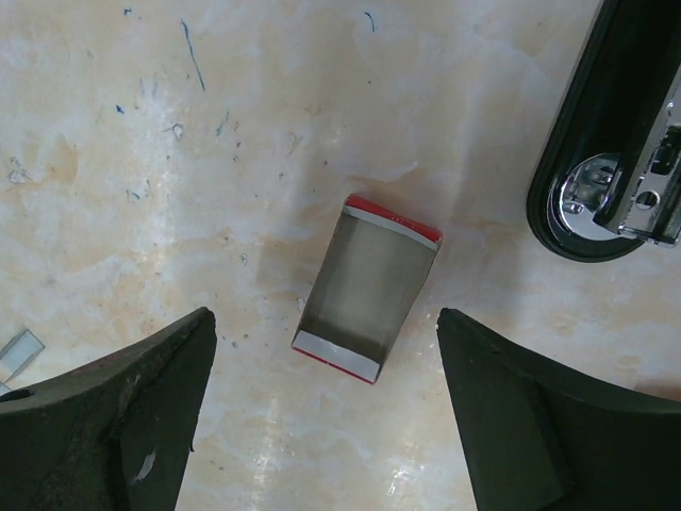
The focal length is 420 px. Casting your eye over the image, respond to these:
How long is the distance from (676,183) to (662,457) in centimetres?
8.1

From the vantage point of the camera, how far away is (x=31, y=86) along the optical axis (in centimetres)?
16.9

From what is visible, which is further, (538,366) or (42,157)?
(42,157)

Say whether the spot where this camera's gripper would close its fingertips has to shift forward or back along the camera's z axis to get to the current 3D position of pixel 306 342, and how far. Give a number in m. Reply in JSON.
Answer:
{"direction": "forward", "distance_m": 0.025}

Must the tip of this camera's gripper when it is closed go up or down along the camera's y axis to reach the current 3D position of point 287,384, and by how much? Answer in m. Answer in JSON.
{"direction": "down", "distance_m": 0.037}

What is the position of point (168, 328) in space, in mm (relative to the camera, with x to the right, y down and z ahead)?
(-49, 20, 120)

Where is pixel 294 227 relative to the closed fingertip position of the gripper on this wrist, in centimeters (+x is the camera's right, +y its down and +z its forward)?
(-1.5, -3.3, 1.7)

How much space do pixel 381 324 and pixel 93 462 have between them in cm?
11.7

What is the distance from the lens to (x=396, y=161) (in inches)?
5.93

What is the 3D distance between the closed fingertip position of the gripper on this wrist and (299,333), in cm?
3.1

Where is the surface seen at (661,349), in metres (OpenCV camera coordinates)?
(0.119, 0.034, 0.153)

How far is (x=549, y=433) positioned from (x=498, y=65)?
0.371 feet

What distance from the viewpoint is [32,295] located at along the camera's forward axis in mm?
203

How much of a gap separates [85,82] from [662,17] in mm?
197

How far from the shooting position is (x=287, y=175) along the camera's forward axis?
16.0 cm

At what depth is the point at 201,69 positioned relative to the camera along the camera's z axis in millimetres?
153

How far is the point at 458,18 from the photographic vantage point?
0.13 meters

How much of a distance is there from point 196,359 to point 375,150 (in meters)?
0.09

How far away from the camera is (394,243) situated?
160 millimetres

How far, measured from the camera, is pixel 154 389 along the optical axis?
0.316 ft

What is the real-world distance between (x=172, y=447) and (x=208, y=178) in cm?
10.1

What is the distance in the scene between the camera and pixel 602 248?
0.455 feet

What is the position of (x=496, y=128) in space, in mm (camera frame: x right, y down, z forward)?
(53, -44, 141)

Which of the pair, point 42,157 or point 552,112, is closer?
point 552,112

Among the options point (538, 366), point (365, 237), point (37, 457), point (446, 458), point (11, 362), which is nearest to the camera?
point (37, 457)

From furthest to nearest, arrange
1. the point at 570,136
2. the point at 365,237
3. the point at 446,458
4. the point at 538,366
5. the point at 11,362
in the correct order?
the point at 11,362
the point at 446,458
the point at 365,237
the point at 570,136
the point at 538,366

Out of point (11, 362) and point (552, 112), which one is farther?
point (11, 362)
